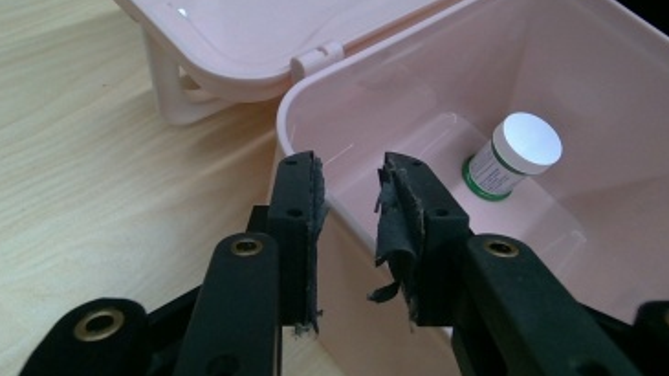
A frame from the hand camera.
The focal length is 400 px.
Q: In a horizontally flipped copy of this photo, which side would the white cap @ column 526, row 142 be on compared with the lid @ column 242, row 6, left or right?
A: left
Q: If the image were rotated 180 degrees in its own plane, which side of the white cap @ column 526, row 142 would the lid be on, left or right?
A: right
